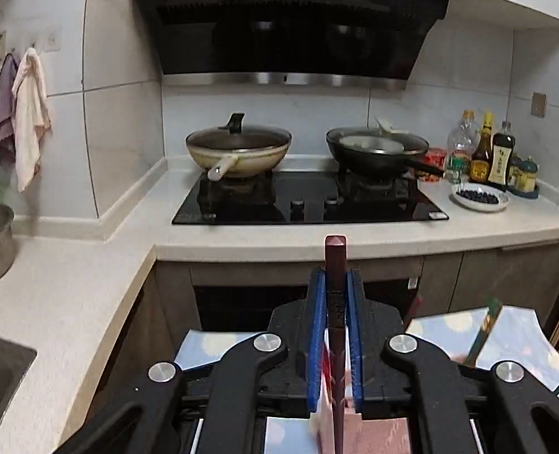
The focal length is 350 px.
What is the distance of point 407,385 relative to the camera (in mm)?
68

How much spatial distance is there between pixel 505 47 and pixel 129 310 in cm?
161.3

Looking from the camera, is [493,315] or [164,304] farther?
[164,304]

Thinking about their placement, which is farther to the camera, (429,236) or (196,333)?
(429,236)

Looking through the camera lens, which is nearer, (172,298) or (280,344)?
(280,344)

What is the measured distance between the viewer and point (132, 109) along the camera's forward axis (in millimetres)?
924

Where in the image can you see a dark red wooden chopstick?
(336,382)

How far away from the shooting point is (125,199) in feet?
2.938

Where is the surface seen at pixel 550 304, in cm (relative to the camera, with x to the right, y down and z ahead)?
(98.8, 33.0, 97.2)

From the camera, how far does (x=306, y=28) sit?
0.951 m

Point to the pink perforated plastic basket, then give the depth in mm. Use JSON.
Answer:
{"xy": [374, 444], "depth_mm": 339}

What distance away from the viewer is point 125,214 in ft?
2.939

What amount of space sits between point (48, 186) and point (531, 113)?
5.417 ft

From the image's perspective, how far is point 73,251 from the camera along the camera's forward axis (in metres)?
0.724

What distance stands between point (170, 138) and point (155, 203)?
38.4 cm

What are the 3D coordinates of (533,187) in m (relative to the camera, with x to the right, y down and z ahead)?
(0.928, -0.125, 1.012)

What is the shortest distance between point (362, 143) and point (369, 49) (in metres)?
0.343

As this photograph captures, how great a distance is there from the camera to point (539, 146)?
40.36 inches

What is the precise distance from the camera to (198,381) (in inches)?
2.97
